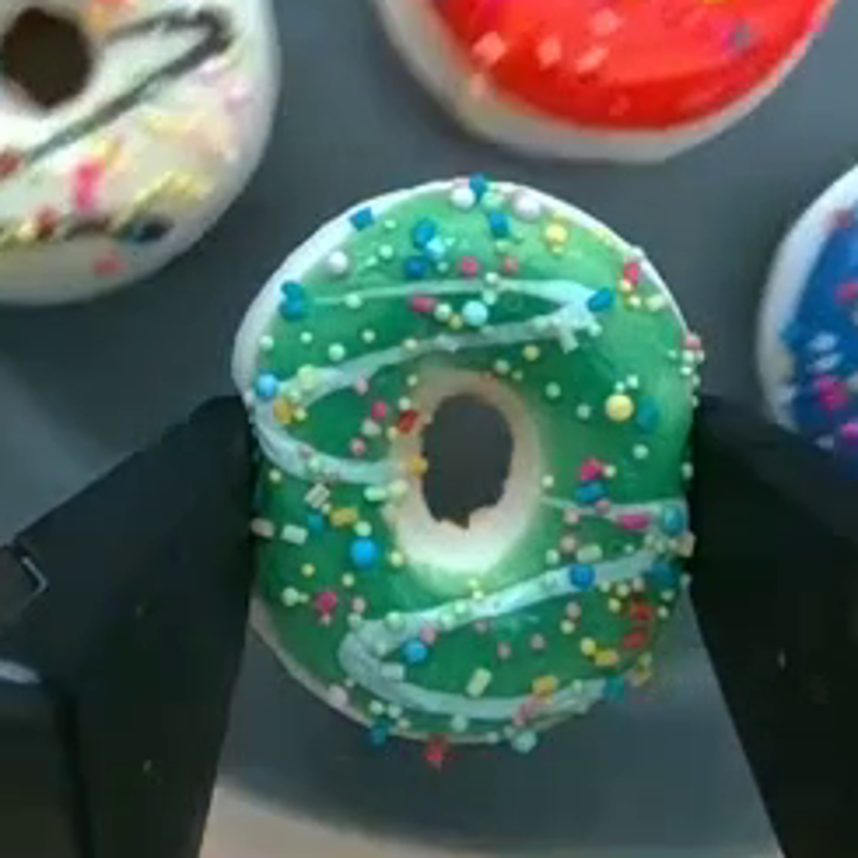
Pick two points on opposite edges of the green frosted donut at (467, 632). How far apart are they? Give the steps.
Real size ≈ 4.9 cm
Edges: (469, 180), (469, 740)
Apparent size = 740 − 180 = 560 px
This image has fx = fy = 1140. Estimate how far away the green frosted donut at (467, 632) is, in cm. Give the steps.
Depth = focal length × real size ÷ apparent size = 1140 × 4.9 ÷ 560 = 10.0 cm
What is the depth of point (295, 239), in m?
0.128
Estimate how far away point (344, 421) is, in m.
0.098
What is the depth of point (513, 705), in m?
0.099
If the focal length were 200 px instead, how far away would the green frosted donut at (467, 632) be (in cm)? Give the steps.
Depth = focal length × real size ÷ apparent size = 200 × 4.9 ÷ 560 = 1.8 cm
